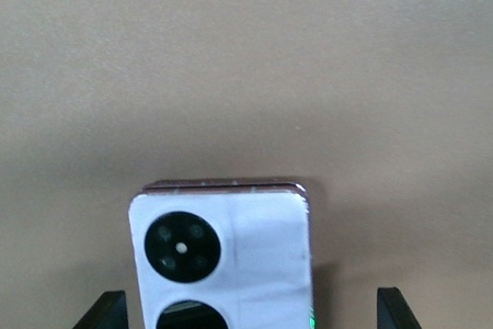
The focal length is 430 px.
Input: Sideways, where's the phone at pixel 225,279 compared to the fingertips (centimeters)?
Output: 1.1 cm left, more or less.
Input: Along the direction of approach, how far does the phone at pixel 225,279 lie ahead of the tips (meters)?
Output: Looks like 0.005 m.
